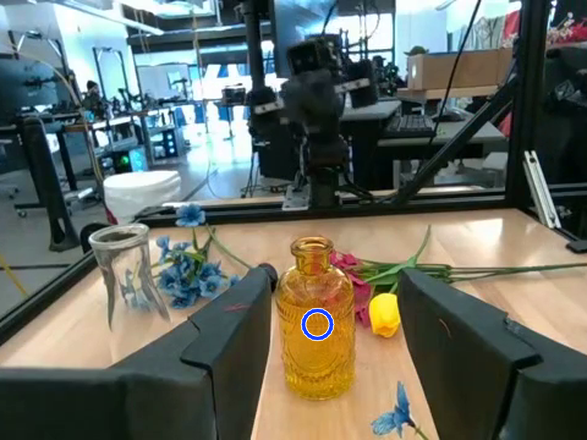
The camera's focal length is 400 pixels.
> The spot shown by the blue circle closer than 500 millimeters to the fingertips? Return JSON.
{"estimate": true}
